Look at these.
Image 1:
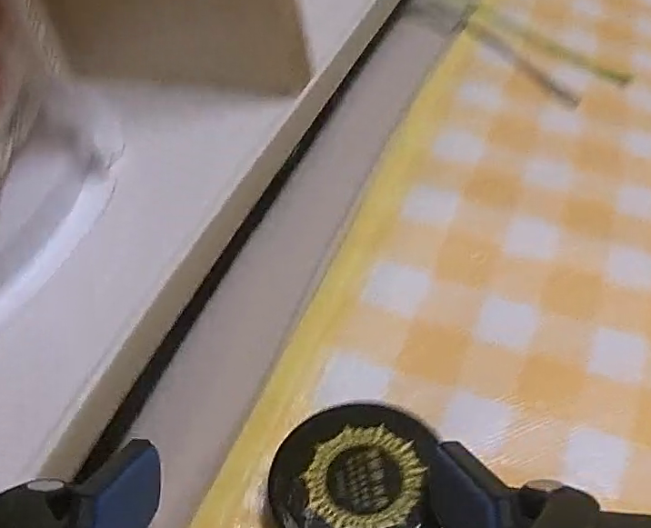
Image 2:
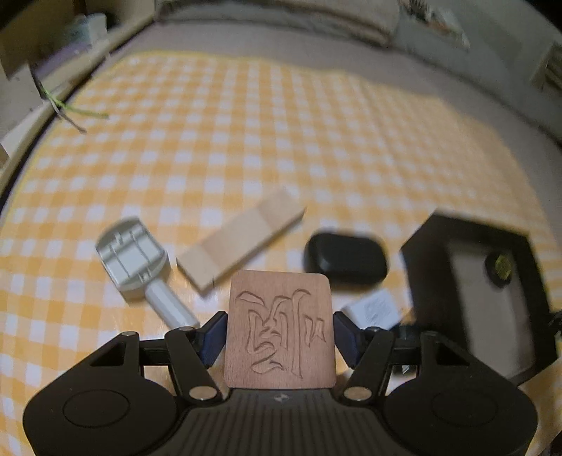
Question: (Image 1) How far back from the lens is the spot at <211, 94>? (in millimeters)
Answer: 298 mm.

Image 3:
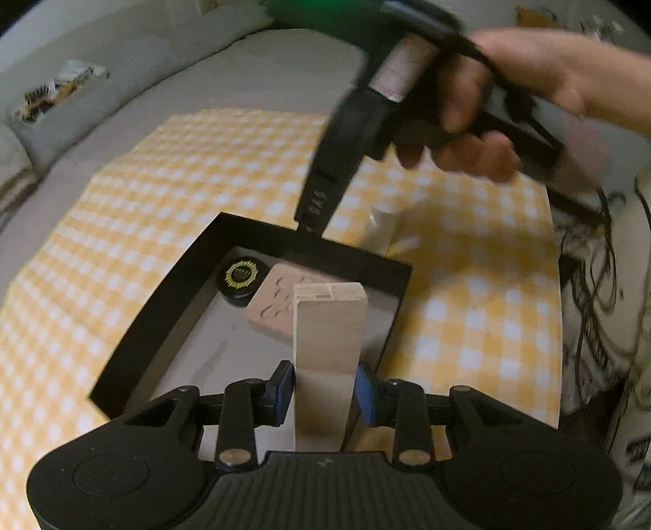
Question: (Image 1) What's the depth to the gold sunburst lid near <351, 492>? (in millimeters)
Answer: 177 mm.

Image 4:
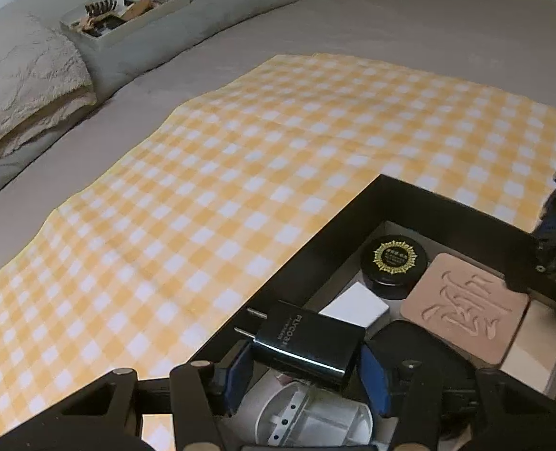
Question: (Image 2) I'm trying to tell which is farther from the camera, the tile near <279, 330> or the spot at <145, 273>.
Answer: The spot at <145, 273>.

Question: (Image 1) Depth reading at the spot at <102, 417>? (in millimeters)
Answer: 208 mm.

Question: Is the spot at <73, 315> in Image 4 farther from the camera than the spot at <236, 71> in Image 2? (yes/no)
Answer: No.

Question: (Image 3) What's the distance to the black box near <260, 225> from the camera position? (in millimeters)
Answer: 253 mm.

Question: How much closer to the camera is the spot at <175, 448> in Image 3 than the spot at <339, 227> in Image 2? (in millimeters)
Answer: 212 mm.

